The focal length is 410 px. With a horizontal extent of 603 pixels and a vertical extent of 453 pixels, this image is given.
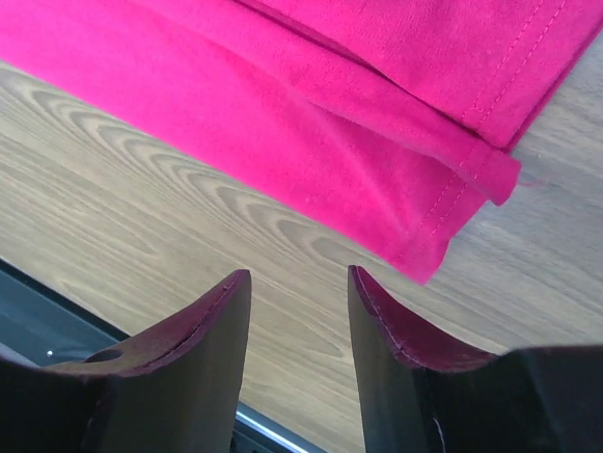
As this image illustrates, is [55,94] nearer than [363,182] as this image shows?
No

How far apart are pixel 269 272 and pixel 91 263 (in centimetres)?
16.3

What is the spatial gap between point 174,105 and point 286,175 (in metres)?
0.073

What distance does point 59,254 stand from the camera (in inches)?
13.50

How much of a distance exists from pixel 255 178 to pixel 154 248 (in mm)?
111

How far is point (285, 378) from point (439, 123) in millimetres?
225

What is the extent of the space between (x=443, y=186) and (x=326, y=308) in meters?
0.113

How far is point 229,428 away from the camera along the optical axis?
0.106 metres

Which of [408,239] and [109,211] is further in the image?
[109,211]

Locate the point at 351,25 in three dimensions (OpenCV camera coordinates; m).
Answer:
(0.021, -0.085, 0.172)

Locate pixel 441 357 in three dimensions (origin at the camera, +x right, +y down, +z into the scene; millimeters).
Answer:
(24, 23, 71)

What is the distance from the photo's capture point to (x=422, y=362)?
6.7 cm

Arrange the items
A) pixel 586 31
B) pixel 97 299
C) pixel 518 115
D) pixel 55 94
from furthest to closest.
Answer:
pixel 97 299 > pixel 55 94 > pixel 518 115 > pixel 586 31

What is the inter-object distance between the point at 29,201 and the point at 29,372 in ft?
1.120

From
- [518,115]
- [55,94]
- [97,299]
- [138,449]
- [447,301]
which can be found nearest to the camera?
[138,449]

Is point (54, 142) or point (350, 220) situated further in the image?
point (54, 142)

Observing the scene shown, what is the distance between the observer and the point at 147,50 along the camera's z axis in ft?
0.710

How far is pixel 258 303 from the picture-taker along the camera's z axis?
0.931 ft

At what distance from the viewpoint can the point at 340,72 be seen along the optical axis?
18.2 centimetres

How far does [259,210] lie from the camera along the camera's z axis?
0.798ft

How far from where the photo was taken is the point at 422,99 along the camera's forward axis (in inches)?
6.90

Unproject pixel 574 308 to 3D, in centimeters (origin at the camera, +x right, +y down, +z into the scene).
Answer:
(13.7, 4.1, 20.0)

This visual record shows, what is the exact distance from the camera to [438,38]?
0.163m
